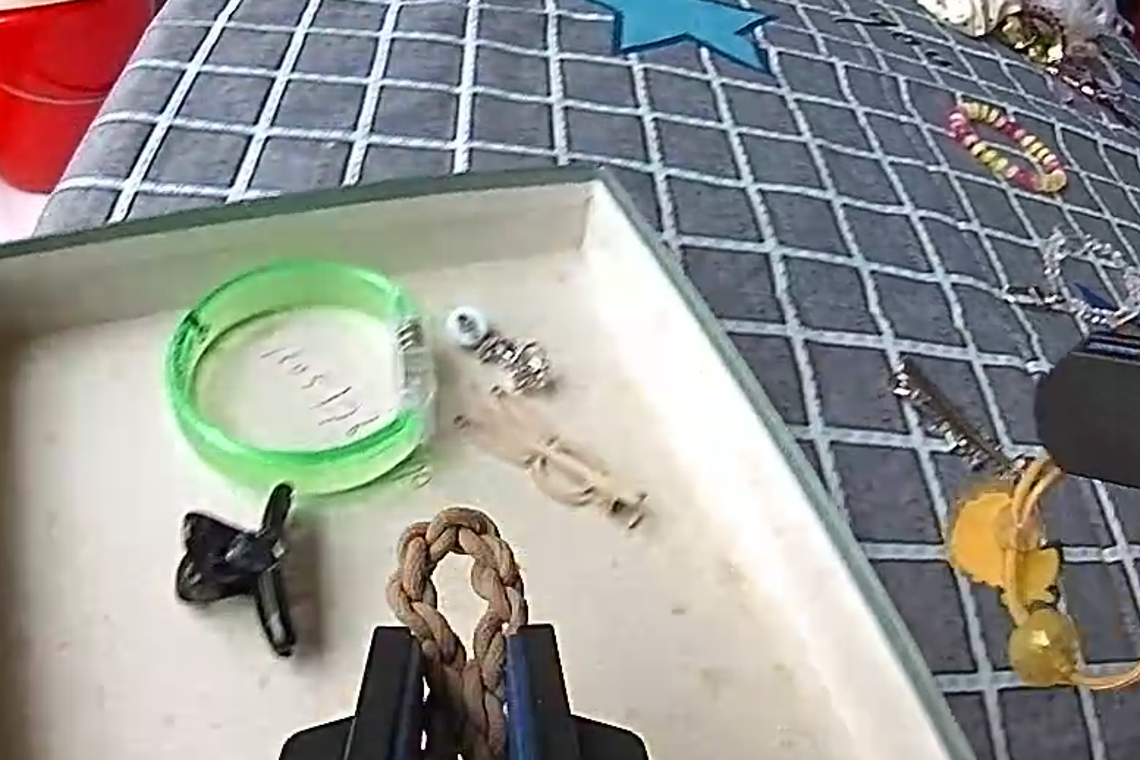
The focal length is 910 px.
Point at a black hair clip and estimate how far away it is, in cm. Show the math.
Position in the image: (223, 559)
Edge pixels: (176, 572), (283, 570)
Size in pixels = √((283 - 176)² + (572 - 570)²) = 107 px
Actual size ≈ 2.5 cm
Depth = focal length × actual size / size in pixels = 910 × 2.5 / 107 = 21.3 cm
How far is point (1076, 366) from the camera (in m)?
0.115
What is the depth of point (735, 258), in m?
0.319
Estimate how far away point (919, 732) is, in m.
0.184
